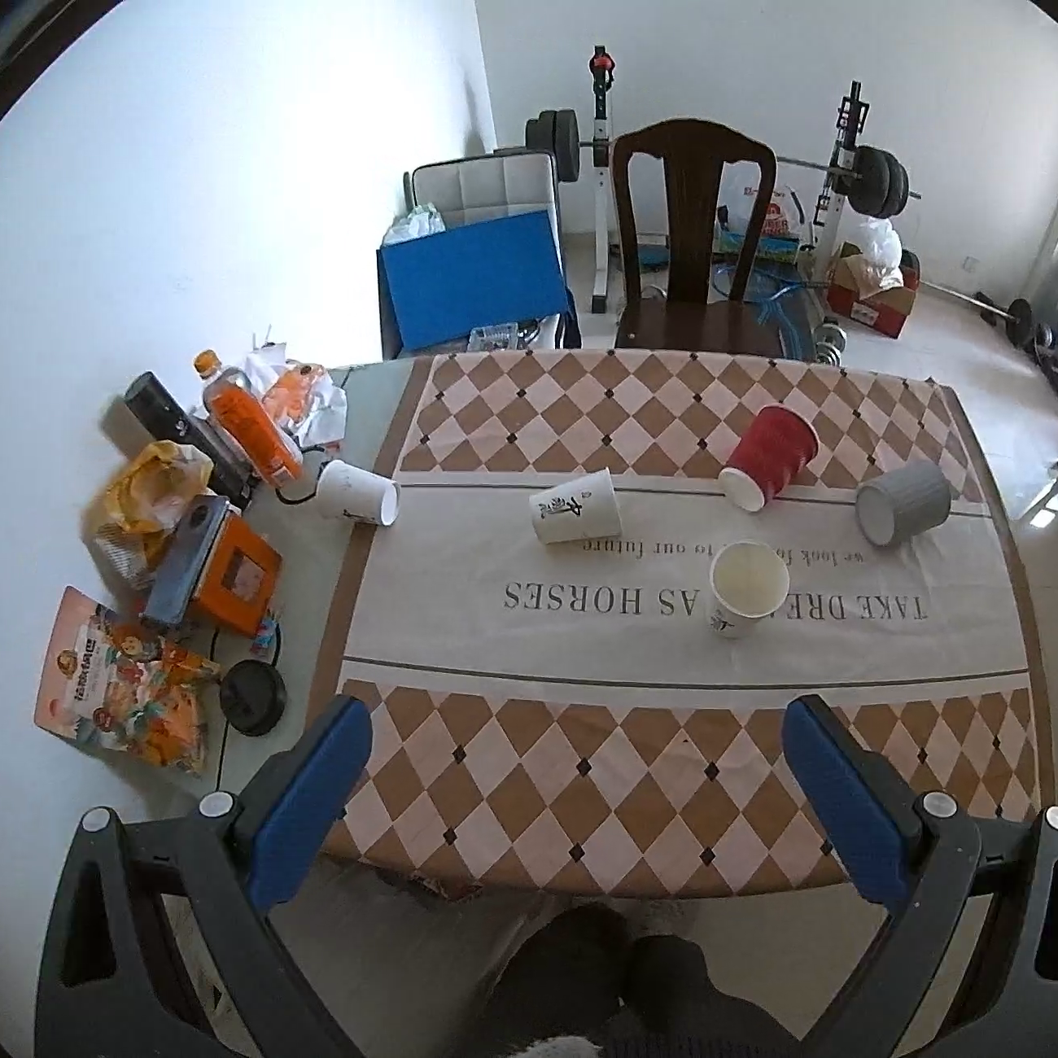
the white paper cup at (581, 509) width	5.9 cm
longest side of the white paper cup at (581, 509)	8.6 cm
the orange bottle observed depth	46.8 cm
